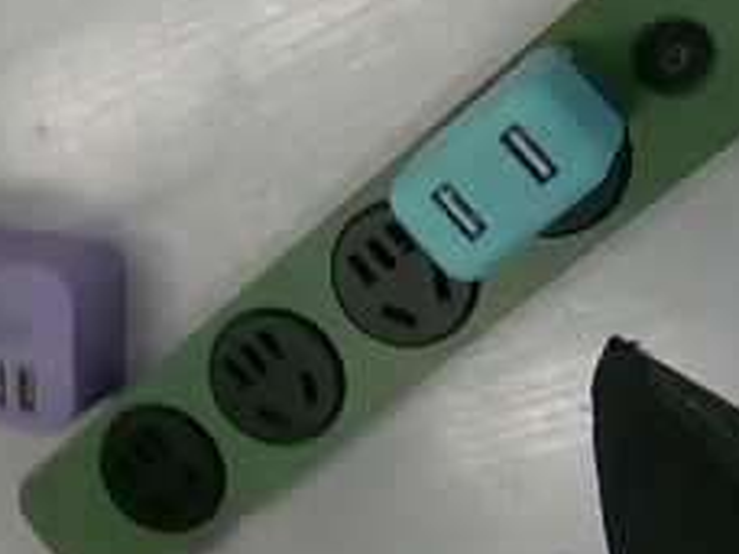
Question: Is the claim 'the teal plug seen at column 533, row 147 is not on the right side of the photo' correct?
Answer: No

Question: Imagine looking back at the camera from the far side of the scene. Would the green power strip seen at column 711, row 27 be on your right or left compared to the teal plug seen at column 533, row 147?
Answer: Left

